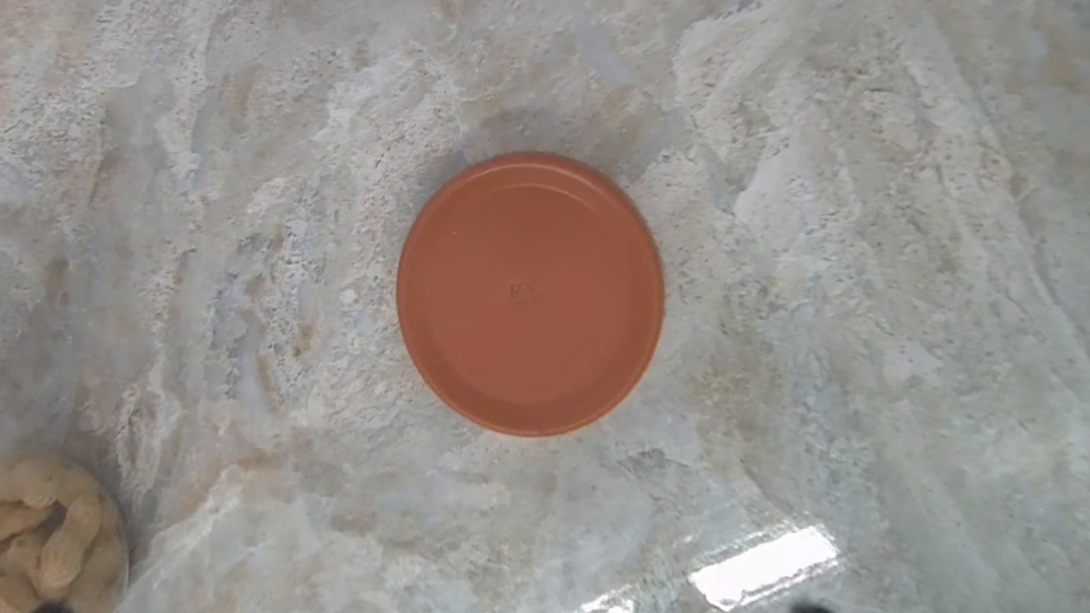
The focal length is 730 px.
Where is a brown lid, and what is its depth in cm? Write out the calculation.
Location: (526, 259)
Edge pixels: (398, 294), (663, 294)
Size in the image = 663 − 398 = 265 px
Real size ≈ 8.0 cm
Distance = focal length × real size ÷ size in the image = 730 × 8.0 ÷ 265 = 22.0 cm
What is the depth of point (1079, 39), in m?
0.211
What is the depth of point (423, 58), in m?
0.246
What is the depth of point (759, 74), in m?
0.226
